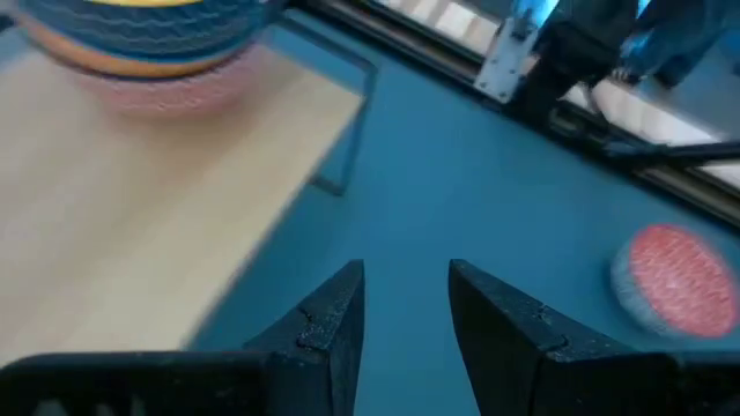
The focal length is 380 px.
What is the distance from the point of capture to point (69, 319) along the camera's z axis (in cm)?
17.8

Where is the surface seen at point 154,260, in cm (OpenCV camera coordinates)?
(-11.8, 2.6, 20.0)

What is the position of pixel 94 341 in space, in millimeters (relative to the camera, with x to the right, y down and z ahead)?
(-133, 62, 177)

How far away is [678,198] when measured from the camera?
1.705 ft

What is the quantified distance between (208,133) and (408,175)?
10.04 inches

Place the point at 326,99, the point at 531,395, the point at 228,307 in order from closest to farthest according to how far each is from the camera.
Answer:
the point at 531,395, the point at 326,99, the point at 228,307

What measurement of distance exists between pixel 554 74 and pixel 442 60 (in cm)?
15.1

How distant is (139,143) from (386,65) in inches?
14.73

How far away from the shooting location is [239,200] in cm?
22.6

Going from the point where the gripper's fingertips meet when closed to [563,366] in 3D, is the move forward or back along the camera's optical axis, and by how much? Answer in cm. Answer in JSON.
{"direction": "back", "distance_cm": 5.6}

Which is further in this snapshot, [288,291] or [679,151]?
[679,151]

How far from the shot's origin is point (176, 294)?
196mm

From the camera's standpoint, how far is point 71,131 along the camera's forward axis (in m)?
0.21

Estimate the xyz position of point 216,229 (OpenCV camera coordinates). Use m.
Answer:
(-0.090, 0.010, 0.215)

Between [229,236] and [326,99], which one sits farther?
[326,99]

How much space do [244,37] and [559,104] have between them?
1.488 ft

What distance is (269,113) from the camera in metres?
0.25

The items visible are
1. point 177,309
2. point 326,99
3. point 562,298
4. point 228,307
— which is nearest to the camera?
point 177,309

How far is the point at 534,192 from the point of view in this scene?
476mm

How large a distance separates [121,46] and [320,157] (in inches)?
4.81

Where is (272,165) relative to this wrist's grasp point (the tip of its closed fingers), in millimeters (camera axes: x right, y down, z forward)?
(-75, -49, 131)

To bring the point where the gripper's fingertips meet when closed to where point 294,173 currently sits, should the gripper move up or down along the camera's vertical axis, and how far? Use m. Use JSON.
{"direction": "up", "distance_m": 0.044}

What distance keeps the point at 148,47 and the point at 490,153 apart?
0.41 meters

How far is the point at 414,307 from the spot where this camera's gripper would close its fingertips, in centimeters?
27.9

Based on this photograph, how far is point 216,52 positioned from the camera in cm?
19.4

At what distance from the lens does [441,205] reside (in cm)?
43.7
